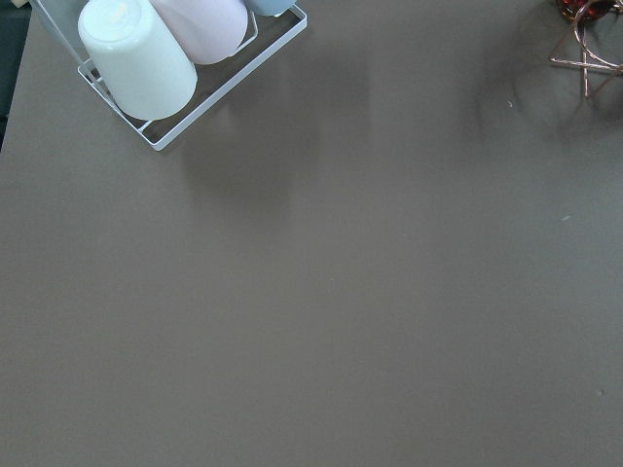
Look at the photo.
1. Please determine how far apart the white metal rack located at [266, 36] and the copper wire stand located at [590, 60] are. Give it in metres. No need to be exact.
0.37
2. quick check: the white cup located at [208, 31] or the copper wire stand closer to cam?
white cup
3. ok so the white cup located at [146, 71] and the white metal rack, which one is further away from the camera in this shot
white metal rack
